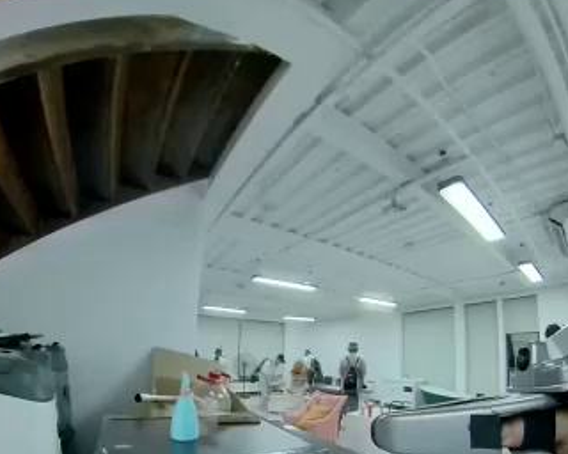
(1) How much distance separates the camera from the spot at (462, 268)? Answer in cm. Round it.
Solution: Approximately 388 centimetres.
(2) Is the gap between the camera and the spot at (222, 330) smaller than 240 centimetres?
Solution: no
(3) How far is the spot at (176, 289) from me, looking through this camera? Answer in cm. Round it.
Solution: Close to 197 centimetres.
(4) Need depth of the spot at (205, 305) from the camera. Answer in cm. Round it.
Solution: It's 512 centimetres away.
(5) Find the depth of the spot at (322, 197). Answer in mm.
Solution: About 2757 millimetres.
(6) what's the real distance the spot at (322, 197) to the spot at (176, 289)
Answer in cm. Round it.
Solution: Best guess: 163 centimetres.
